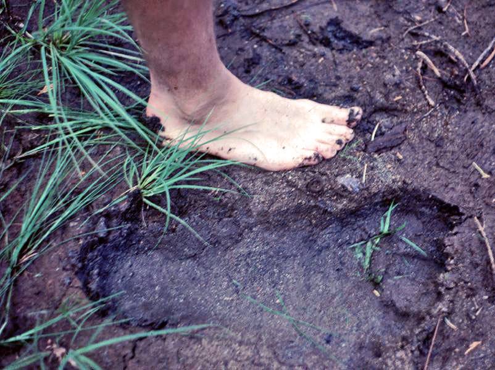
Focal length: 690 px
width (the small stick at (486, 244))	0.5 centimetres
